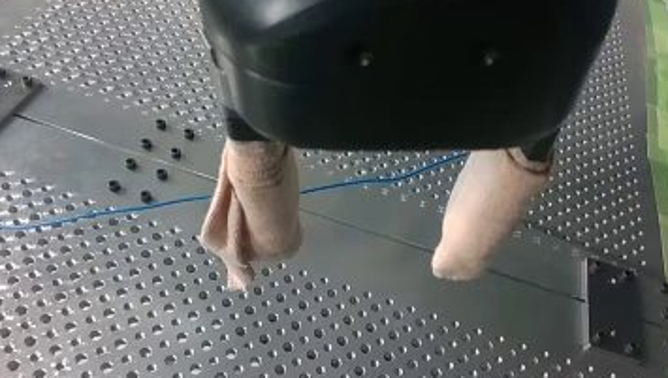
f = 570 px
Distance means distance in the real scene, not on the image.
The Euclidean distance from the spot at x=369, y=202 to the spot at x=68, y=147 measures 11.5 in.
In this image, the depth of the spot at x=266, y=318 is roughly 18.3 in.
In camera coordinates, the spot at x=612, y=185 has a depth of 25.4 in.
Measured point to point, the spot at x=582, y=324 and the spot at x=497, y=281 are 3.3 in apart.
